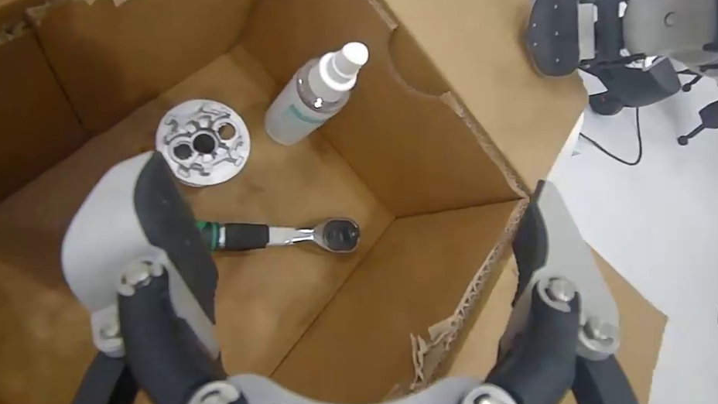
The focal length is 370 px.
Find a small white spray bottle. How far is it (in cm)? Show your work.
Pixel: (316, 93)
Endpoints: (297, 71), (337, 111)
Span in the image = sqrt((337 - 297)**2 + (111 - 71)**2) = 57 px
True span ~ 3.7 cm
Distance = focal length * true span / span in the image = 370 * 3.7 / 57 = 24.0 cm
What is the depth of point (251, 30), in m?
0.305
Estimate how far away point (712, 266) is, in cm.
202.5
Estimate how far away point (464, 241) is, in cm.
24.4
